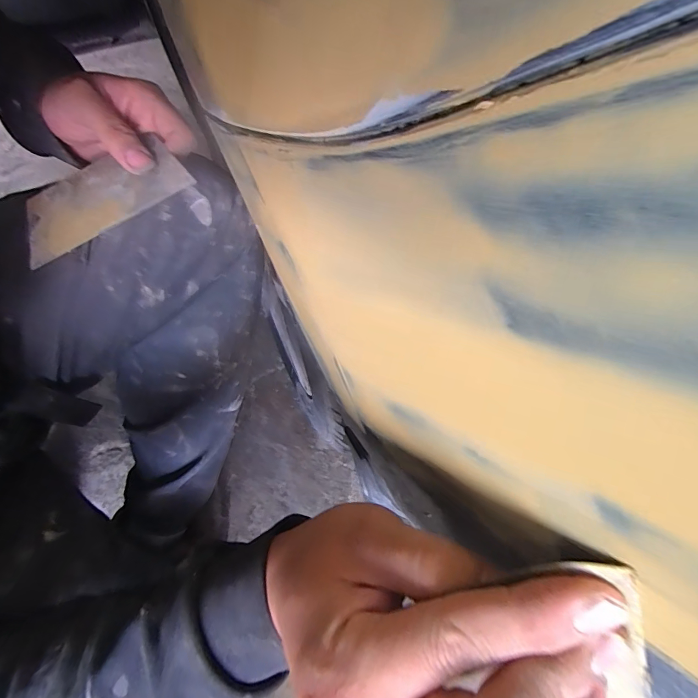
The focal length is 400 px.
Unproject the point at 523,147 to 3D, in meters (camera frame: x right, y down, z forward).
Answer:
(0.028, -0.033, 0.065)

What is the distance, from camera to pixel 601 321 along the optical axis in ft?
0.23

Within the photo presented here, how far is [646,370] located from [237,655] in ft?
0.72

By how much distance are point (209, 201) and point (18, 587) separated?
14.75 inches

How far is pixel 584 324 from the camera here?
0.244ft

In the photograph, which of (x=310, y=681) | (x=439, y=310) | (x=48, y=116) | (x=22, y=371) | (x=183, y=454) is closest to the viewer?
(x=439, y=310)

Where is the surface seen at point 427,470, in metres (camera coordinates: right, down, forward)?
(0.037, 0.057, 0.185)

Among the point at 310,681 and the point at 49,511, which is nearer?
the point at 310,681

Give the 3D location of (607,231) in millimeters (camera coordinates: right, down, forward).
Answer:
(40, -18, 62)

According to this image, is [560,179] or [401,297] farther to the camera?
[401,297]

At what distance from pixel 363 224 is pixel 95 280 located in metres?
0.35

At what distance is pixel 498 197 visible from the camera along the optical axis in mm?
74

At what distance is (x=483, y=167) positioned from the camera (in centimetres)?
7.3

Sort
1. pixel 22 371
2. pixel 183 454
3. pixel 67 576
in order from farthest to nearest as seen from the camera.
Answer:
pixel 183 454 → pixel 22 371 → pixel 67 576

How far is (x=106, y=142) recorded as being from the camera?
294 mm

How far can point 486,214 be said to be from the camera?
0.257 ft

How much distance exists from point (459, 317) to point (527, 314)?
0.069ft

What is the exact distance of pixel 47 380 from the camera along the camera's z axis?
1.403 ft

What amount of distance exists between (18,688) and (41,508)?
222 mm

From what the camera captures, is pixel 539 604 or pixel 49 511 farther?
pixel 49 511

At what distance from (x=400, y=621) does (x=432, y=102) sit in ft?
0.48

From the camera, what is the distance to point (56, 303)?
0.38 meters

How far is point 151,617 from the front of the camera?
206 millimetres
